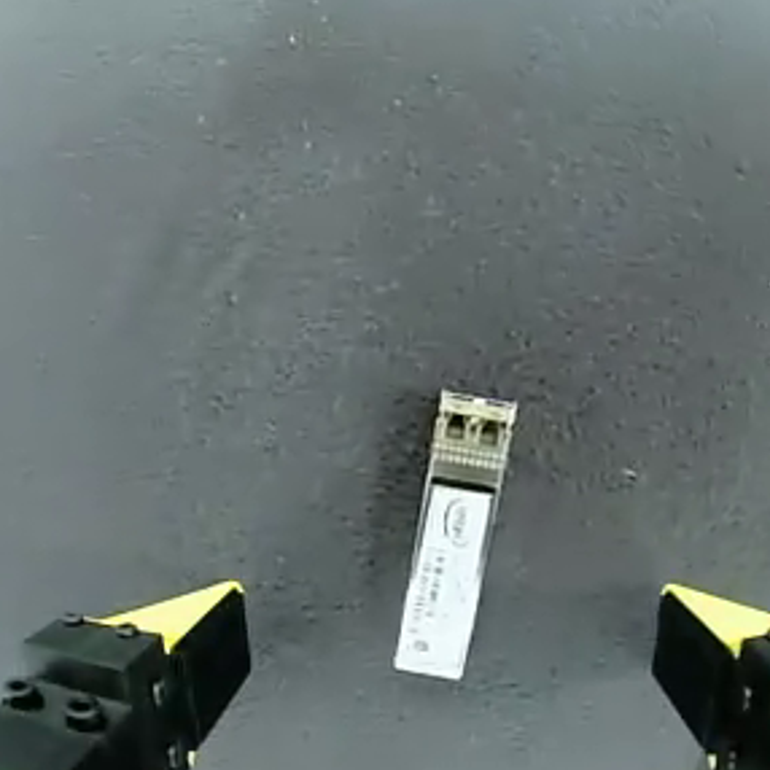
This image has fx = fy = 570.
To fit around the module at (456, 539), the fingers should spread 1.4 centimetres.
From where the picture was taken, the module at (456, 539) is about 10.6 centimetres away.
